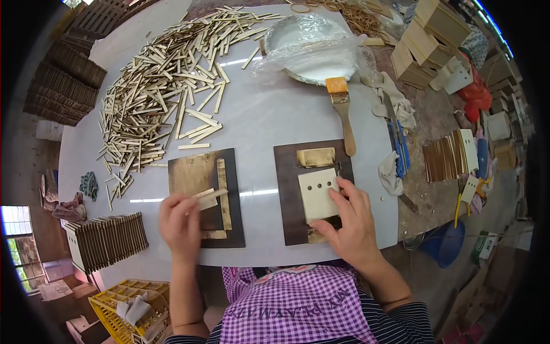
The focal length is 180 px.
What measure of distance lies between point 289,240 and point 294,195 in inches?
3.39

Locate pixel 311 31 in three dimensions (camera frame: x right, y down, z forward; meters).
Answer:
(0.090, -0.316, 0.280)

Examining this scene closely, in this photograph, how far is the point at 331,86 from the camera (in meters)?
0.276

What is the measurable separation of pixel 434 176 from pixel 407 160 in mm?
99

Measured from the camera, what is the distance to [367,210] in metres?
0.252

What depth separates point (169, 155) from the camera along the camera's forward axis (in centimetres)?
35.1

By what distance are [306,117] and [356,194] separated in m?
0.177

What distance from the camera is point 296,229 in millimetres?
314

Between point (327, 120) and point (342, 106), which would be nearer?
point (342, 106)

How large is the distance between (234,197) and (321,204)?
162 millimetres

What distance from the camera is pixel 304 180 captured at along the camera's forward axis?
316 mm

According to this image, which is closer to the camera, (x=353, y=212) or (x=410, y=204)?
(x=353, y=212)

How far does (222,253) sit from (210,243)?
1.24 inches

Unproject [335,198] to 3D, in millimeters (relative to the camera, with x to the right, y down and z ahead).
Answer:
(109, 37, 279)

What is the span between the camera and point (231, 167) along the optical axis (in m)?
0.337

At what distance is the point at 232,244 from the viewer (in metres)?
0.323

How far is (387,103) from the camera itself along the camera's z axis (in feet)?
1.061

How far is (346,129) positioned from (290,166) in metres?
0.127

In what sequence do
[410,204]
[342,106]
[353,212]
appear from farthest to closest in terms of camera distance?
[410,204]
[342,106]
[353,212]

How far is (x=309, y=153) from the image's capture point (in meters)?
0.315

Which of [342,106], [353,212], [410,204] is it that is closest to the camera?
[353,212]

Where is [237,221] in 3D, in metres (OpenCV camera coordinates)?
(-0.064, 0.087, 0.329)
